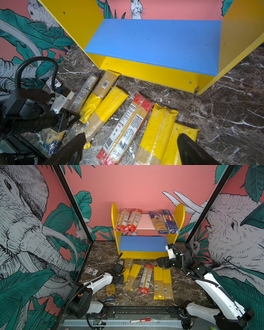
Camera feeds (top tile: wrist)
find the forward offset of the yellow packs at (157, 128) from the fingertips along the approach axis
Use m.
0.166 m
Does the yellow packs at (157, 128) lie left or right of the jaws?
right
